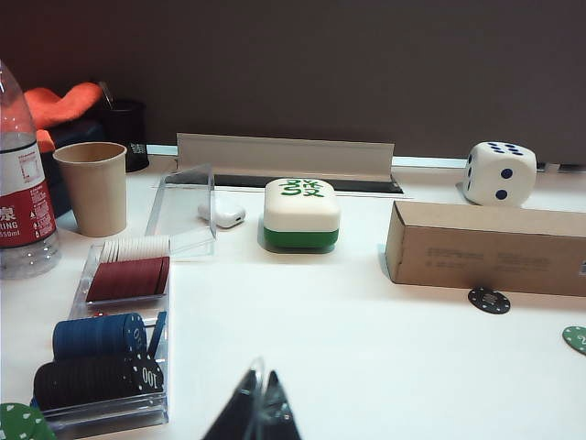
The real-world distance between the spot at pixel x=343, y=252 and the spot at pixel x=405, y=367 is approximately 0.174 m.
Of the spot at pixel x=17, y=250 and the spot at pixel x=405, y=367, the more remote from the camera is the spot at pixel x=17, y=250.
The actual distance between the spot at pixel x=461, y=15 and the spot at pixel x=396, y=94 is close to 0.149 m.
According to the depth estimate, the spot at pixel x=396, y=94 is 0.701 m from the camera.
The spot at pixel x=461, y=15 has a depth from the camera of 0.645 m.
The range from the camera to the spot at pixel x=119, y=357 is 0.269 m.
